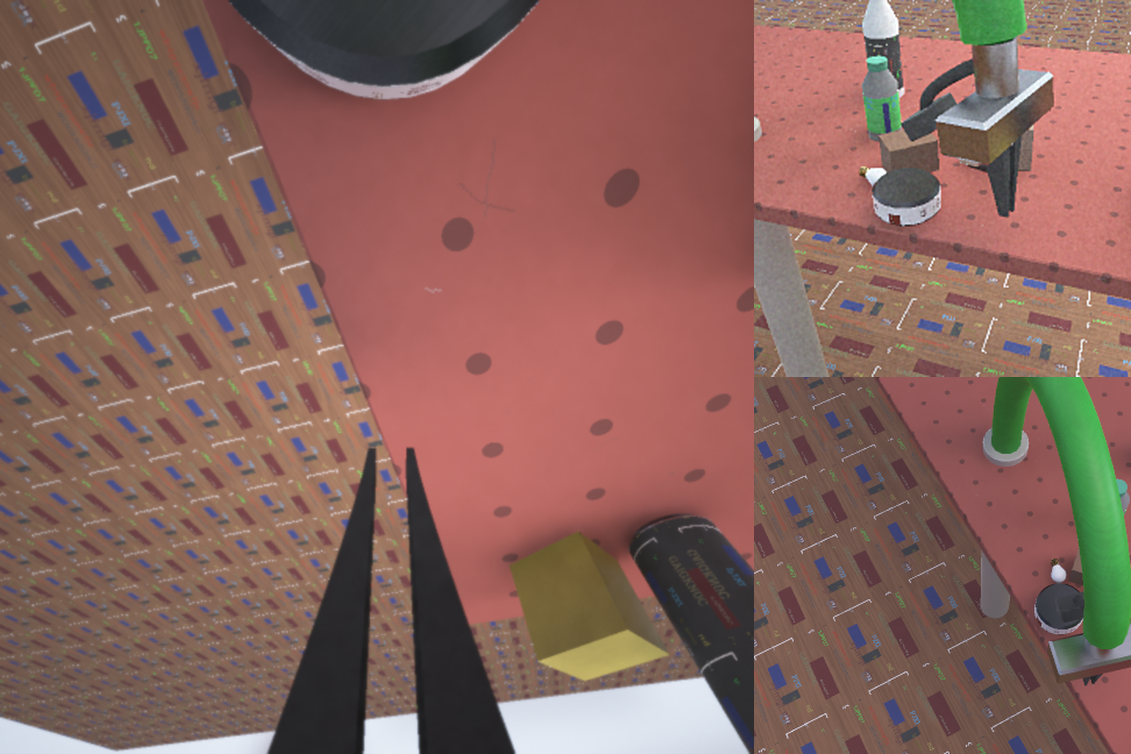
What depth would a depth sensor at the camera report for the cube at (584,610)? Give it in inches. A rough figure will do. 8 inches
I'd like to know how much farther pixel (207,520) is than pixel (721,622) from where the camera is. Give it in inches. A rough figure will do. 57 inches
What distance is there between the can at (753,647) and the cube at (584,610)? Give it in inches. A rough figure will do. 3 inches
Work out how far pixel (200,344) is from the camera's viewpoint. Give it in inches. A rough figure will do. 44 inches
